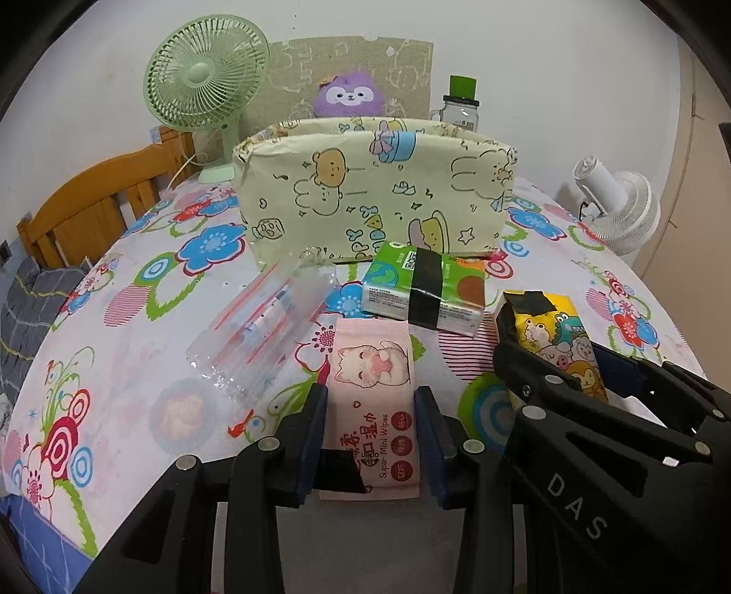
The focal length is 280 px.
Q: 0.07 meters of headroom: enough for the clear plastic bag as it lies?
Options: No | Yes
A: Yes
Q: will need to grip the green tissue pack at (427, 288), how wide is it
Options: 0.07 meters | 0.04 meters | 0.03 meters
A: 0.07 meters
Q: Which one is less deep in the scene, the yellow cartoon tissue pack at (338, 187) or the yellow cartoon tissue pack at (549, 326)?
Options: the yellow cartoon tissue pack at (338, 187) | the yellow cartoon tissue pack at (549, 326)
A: the yellow cartoon tissue pack at (549, 326)
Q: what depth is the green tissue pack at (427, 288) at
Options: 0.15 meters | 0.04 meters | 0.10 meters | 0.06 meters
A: 0.15 meters
